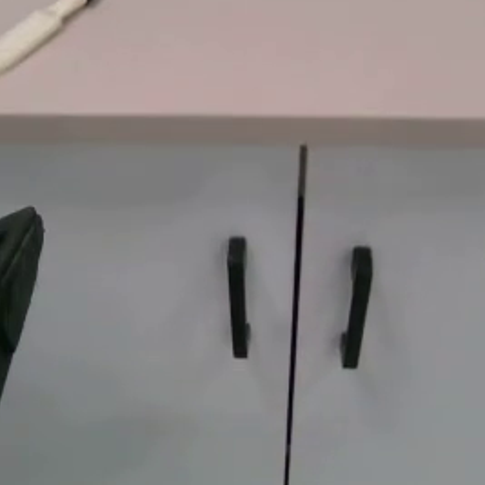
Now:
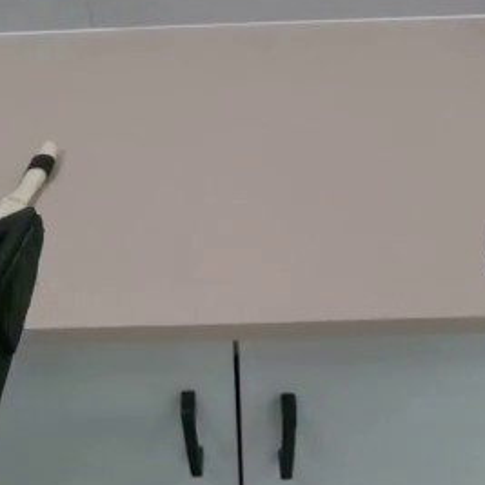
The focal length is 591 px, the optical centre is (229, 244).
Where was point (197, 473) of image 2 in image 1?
[241, 353]
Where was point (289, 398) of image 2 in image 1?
[363, 255]
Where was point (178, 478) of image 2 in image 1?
[218, 370]
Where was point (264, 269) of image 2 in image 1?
[342, 76]
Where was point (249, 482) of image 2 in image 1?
[302, 383]
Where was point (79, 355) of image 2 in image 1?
[109, 164]
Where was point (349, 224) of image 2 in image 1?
[448, 44]
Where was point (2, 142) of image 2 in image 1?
out of view
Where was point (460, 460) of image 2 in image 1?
out of view
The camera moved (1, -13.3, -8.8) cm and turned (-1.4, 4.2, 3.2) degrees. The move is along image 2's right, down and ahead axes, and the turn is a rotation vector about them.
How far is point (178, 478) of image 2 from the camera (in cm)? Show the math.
Match in image 1: (218, 370)
Lens distortion: small
Corrected for the turn = (218, 370) rotated by (1.4, -4.2, -3.2) degrees = (181, 357)
Parallax in y = 357 − 478 = -121 px
Pixels from centre = 357 − 244 = 113 px
Depth = (focal length × move down − pixels from centre × move ahead) ÷ parallax = (591 × (-13.3) − 113 × (-8.8)) ÷ (-121) = (-7860.3 − (-994.4)) ÷ (-121) = -6865.9 ÷ (-121) = 56.7 cm
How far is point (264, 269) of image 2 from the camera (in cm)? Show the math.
Match in image 1: (342, 76)
Lens distortion: small
Corrected for the turn = (342, 76) rotated by (1.4, -4.2, -3.2) degrees = (288, 57)
Parallax in y = 57 − 269 = -212 px
Pixels from centre = 57 − 244 = -187 px
Depth = (focal length × move down − pixels from centre × move ahead) ÷ parallax = (591 × (-13.3) − (-187) × (-8.8)) ÷ (-212) = (-7860.3 − 1645.6) ÷ (-212) = -9505.9 ÷ (-212) = 44.8 cm
